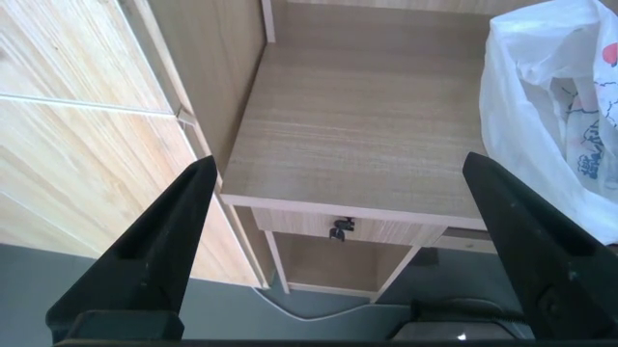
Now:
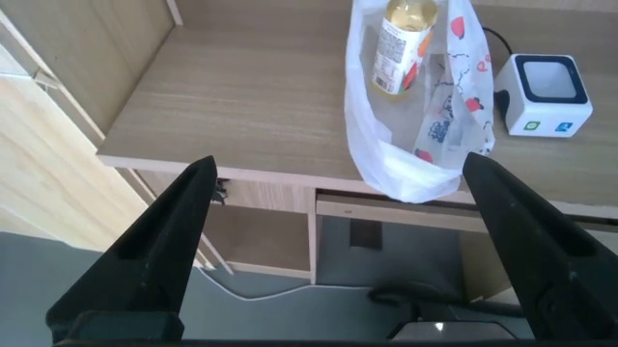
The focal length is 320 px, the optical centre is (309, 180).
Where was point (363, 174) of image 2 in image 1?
hidden
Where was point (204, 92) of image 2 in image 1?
[320, 120]
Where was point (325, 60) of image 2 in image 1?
[438, 83]
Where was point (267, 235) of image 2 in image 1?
[327, 254]
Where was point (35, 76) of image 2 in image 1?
[178, 114]
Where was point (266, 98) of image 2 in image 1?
[390, 128]
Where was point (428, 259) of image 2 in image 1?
[486, 275]
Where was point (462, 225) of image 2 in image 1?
hidden
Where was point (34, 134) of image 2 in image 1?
[142, 169]
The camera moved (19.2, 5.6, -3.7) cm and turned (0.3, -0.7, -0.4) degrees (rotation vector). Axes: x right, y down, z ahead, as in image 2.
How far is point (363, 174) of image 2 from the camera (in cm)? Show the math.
Match in image 1: hidden, so can't triangulate
Depth by eye ≈ 39.1 cm
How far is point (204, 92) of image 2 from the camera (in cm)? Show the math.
Match in image 1: (320, 120)
Lens distortion: small
With the camera's turn undone = (320, 120) rotated by (-0.3, 0.7, 0.4) degrees = (324, 122)
Parallax in x = 324 − 204 = 120 px
Pixels from centre = 324 − 309 = 15 px
Depth = (focal length × move right − pixels from centre × move ahead) ÷ parallax = (320 × 19.2 − 15 × (-3.7)) ÷ 120 = (6144 − (-55.5)) ÷ 120 = 6199.5 ÷ 120 = 51.7 cm
